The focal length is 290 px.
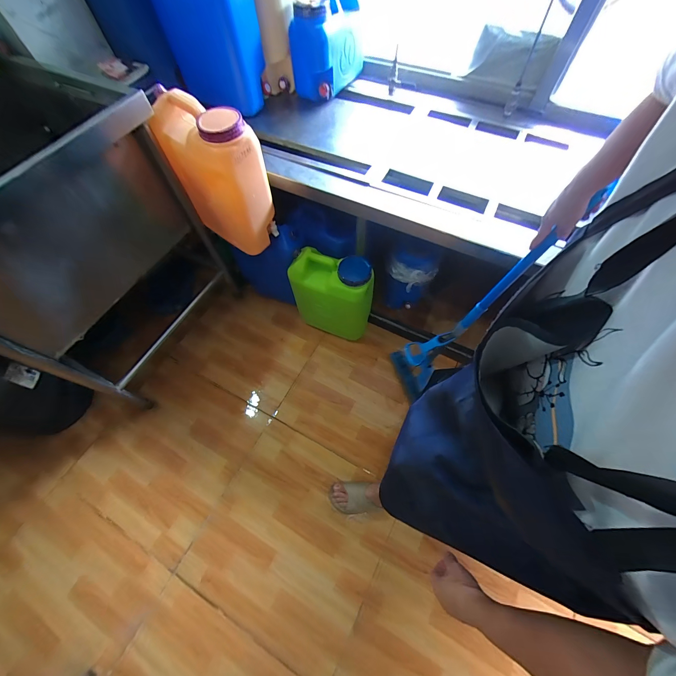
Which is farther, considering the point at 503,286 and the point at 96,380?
the point at 96,380

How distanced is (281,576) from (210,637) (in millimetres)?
288

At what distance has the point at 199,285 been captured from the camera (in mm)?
1502

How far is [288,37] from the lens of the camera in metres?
0.987

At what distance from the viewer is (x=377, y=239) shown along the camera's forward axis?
1.234 metres

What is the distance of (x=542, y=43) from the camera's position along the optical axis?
101.0cm

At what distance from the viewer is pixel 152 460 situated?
1.217 metres

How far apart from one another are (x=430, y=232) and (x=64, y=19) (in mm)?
1332

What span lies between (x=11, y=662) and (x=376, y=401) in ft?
5.108

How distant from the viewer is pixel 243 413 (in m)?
1.283

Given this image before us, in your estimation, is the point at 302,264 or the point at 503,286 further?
the point at 302,264

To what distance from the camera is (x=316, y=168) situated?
983 mm

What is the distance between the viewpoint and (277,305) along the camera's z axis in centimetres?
149.0

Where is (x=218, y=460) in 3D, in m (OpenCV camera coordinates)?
(-0.488, 0.501, 1.180)

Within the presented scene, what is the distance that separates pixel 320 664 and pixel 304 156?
1663mm

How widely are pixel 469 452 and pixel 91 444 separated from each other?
5.041 feet

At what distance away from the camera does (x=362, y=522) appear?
1.054 metres

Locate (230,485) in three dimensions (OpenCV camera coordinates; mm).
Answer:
(-429, 587, 1150)

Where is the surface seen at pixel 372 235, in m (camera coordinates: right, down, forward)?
(0.142, -0.427, 1.220)

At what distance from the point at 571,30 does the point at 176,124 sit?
1.305 meters

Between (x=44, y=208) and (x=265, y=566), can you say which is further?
(x=265, y=566)
